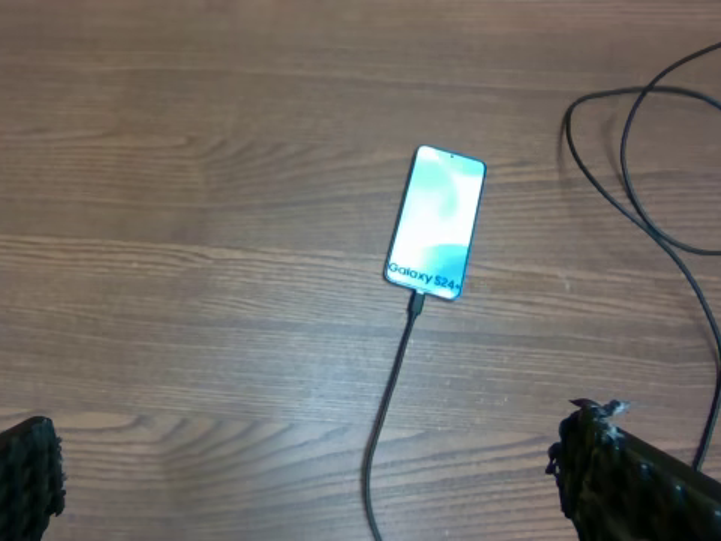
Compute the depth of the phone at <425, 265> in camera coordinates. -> 0.474 meters.
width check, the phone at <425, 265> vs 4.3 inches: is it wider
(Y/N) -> N.
